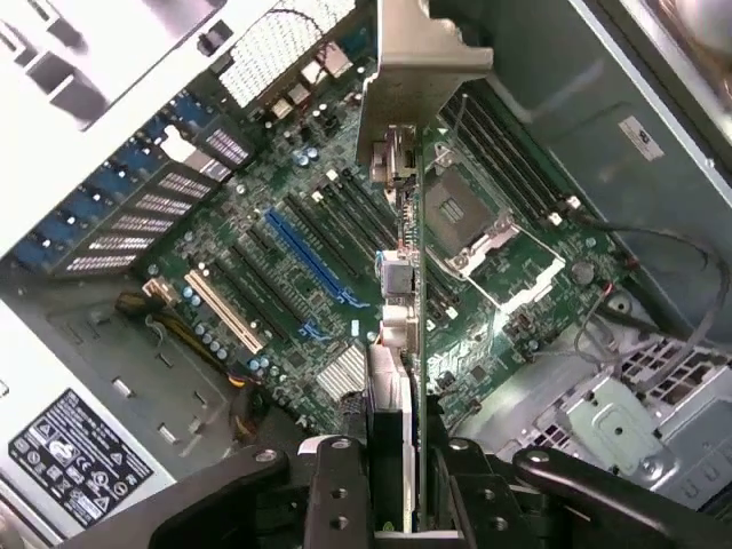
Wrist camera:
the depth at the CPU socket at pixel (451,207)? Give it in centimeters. 38.0 centimeters
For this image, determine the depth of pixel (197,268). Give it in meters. 0.380 meters
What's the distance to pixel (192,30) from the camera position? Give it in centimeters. 38.1 centimeters
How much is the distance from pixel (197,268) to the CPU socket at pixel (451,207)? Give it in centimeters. 22.0 centimeters
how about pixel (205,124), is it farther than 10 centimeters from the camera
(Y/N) Y
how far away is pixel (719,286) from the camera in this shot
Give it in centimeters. 31.0 centimeters
